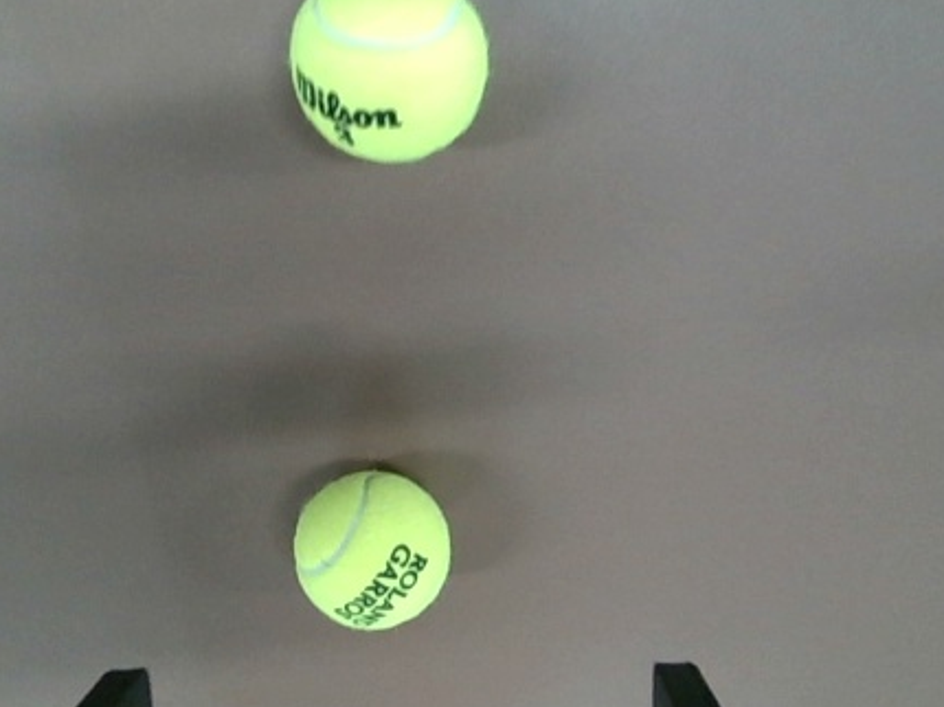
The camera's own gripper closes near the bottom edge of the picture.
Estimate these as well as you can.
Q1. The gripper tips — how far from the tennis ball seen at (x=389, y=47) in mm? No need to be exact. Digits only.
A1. 191

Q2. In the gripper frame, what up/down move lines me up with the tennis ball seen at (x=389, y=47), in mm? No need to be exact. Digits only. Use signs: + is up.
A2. 148

